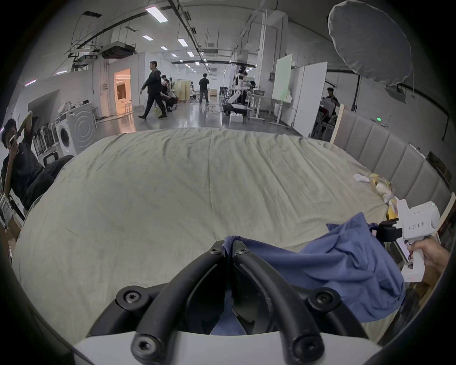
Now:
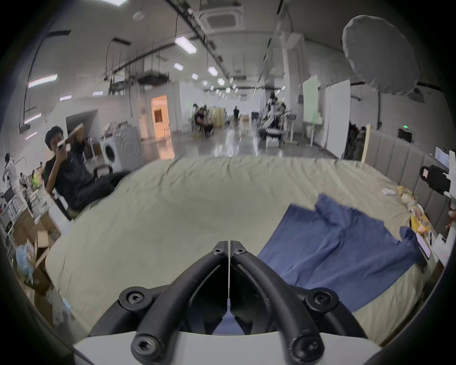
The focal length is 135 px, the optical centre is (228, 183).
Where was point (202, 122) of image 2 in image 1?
[165, 95]
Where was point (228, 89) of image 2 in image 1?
[197, 62]
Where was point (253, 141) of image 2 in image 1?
[219, 116]
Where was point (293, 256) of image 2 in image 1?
hidden
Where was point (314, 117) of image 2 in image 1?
[283, 96]
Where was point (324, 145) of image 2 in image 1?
[291, 124]
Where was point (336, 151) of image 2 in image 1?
[303, 131]
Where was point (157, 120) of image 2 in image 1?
[120, 96]
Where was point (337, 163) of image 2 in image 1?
[302, 141]
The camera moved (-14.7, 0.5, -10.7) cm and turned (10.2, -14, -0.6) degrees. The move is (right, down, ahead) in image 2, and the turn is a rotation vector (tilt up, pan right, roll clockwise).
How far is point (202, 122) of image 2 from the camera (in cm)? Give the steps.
Match in image 1: (165, 95)
Lens distortion: too large to triangulate
Estimated depth ≈ 451.7 cm
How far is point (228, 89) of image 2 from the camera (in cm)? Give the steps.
Match in image 1: (197, 62)
Lens distortion: too large to triangulate
Estimated depth ≈ 614.7 cm
